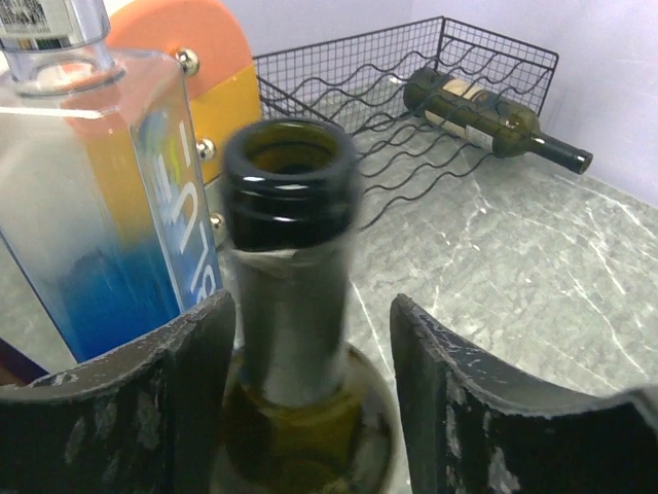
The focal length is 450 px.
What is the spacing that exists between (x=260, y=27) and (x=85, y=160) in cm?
60.9

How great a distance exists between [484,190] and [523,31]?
288mm

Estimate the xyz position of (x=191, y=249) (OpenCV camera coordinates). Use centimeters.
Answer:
(-5.7, 0.1, 18.6)

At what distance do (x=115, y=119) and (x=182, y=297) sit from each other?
0.077 metres

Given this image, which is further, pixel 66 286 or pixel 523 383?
pixel 66 286

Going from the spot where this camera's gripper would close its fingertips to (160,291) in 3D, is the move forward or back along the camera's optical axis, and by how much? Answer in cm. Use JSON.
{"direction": "forward", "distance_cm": 2.2}

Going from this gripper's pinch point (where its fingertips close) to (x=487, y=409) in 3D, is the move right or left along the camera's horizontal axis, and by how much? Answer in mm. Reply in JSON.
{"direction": "right", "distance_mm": 27}

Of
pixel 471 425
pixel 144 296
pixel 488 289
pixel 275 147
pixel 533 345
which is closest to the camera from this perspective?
pixel 471 425

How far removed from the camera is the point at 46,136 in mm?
128

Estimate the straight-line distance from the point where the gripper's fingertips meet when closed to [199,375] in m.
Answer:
0.050

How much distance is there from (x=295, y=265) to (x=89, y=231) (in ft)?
0.295

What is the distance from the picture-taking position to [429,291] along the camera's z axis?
17.83 inches

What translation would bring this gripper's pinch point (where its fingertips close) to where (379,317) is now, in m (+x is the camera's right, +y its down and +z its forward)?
(0.055, 0.049, 0.277)

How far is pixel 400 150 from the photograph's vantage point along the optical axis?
2.155 feet

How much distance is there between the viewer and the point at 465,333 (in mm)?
414

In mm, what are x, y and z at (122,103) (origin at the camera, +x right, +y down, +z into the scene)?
(-62, -43, 132)

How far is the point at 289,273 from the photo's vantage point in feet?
0.323

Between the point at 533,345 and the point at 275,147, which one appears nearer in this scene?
the point at 275,147

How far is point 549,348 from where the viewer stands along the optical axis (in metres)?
0.405

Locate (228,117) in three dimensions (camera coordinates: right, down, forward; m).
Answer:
(-0.093, -0.120, 0.413)

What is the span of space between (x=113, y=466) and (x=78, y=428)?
14mm

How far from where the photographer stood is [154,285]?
0.552ft

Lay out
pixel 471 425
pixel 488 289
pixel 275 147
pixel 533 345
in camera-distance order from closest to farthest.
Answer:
pixel 471 425, pixel 275 147, pixel 533 345, pixel 488 289

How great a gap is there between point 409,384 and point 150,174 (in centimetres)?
10.2

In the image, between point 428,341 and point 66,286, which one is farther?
point 66,286

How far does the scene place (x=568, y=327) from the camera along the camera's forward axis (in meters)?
0.424

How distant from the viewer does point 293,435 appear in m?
0.129
